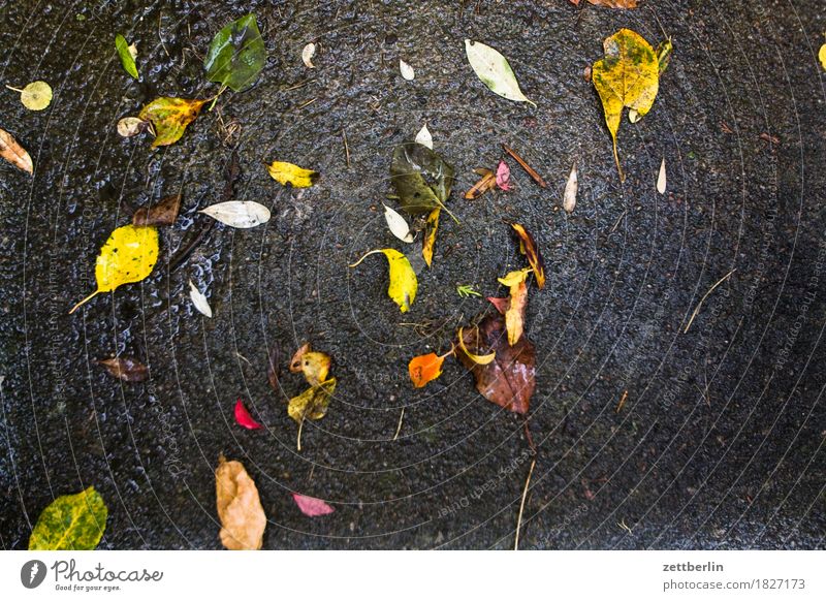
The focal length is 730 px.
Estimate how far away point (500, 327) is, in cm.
64.0
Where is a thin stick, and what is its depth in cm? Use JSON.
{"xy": [522, 505], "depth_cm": 63.3}
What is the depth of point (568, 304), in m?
0.644
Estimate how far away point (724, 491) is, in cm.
64.1
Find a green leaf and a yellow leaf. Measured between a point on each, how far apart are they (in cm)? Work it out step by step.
Green leaf: pixel (70, 523), depth ~ 61.6 cm
Yellow leaf: pixel (626, 80), depth ~ 64.6 cm
Difference across the image ~ 61.4 cm
Depth difference = 64.6 - 61.6 = 3.0 cm
Straight-line distance = sqrt(difference across the image**2 + depth difference**2) = sqrt(61.4**2 + 3.0**2) = 61.5 cm
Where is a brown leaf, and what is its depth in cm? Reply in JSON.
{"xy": [505, 366], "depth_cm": 63.5}
